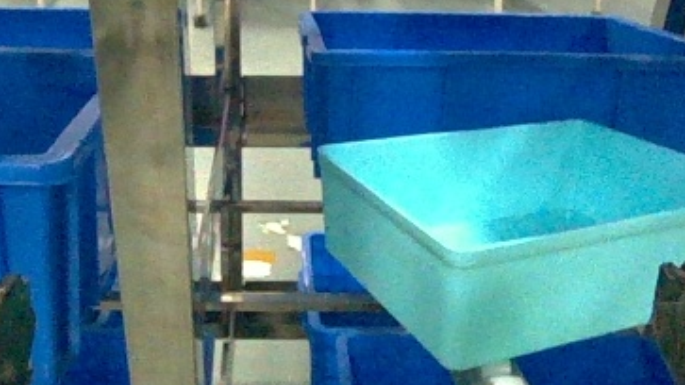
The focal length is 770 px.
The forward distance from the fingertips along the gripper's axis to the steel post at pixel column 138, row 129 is 226mm.
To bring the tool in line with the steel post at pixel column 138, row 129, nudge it left.
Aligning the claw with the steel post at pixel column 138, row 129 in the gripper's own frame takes 73mm left and 109mm down.
